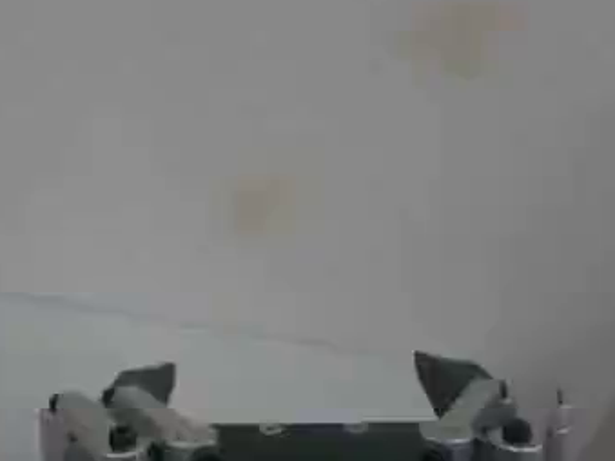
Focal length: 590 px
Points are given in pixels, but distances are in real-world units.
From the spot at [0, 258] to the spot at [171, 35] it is 30 centimeters.
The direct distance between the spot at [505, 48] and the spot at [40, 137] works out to 43 centimeters.
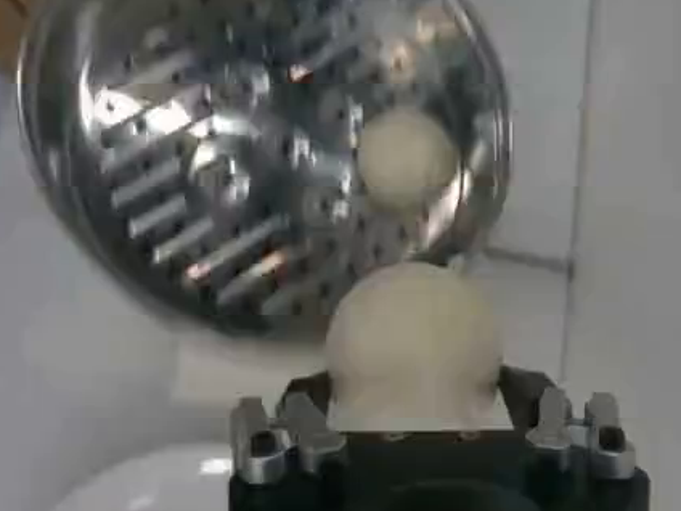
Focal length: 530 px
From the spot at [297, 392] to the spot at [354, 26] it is 33 centimeters.
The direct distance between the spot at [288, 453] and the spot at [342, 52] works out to 35 centimeters.
